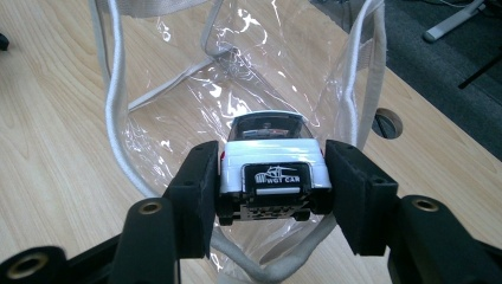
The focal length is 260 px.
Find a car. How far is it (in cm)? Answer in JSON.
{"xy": [274, 181], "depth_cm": 9.0}
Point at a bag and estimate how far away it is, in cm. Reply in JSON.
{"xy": [206, 62], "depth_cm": 35.8}
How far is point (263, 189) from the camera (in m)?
0.09
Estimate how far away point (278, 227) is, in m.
0.28
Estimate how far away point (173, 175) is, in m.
0.30
